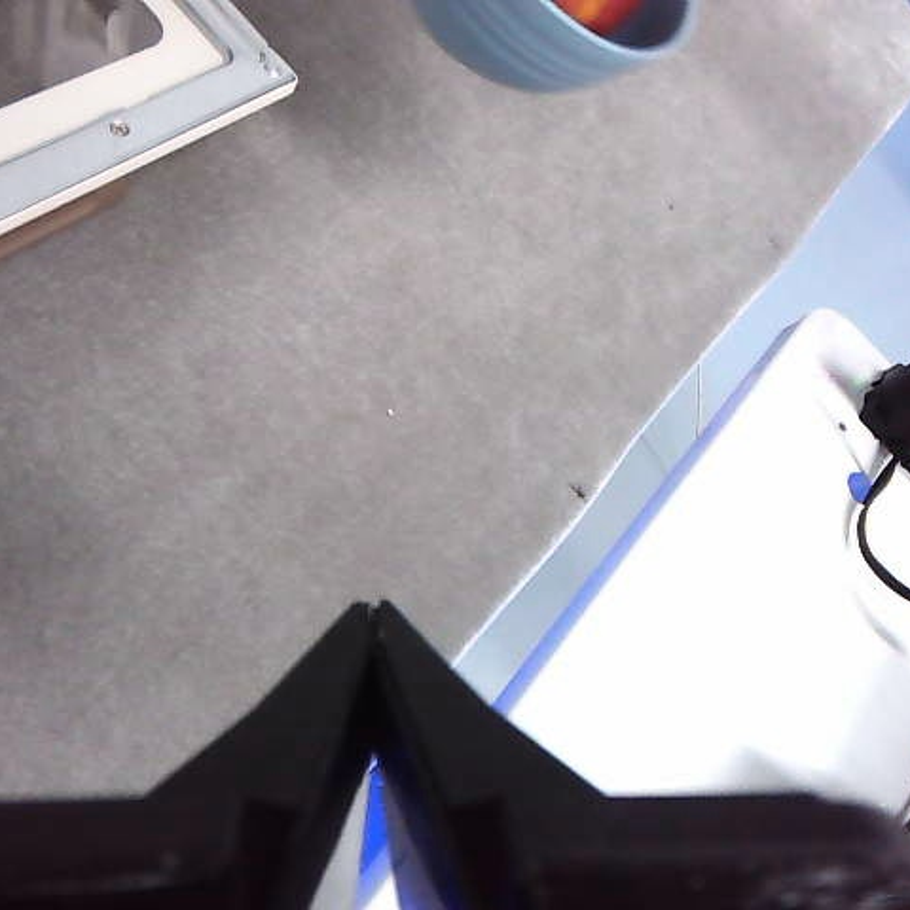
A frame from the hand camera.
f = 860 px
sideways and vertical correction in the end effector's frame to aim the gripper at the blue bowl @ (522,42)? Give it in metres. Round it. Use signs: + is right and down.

(0.05, -0.10)

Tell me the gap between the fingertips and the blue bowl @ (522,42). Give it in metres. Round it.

0.25

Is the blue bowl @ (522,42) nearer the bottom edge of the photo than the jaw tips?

no

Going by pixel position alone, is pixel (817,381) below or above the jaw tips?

above

